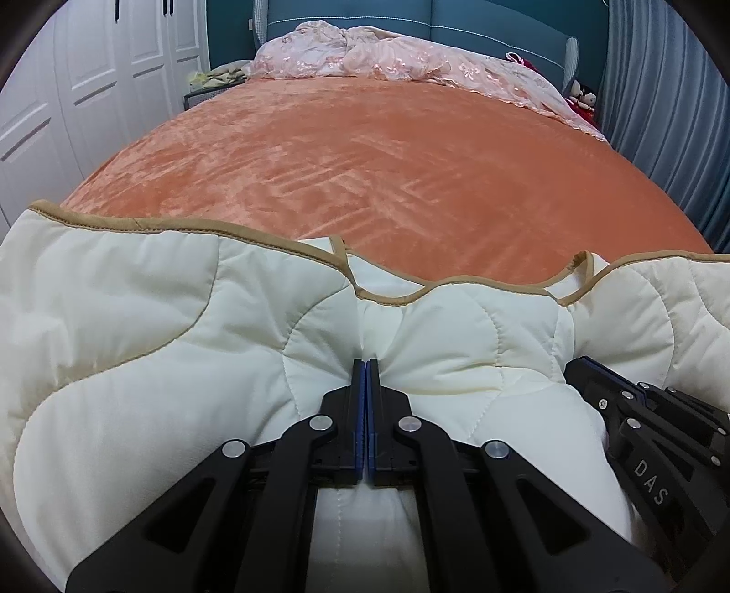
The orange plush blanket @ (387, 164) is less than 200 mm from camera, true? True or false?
false
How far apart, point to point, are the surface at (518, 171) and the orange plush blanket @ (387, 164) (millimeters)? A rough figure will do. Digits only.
175
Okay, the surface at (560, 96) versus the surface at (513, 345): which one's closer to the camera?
surface at (513, 345)
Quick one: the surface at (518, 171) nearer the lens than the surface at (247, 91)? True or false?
true
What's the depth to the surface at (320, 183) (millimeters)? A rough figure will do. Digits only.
234
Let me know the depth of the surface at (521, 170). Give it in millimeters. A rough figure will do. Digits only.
297
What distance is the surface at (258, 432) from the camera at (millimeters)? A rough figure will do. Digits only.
80
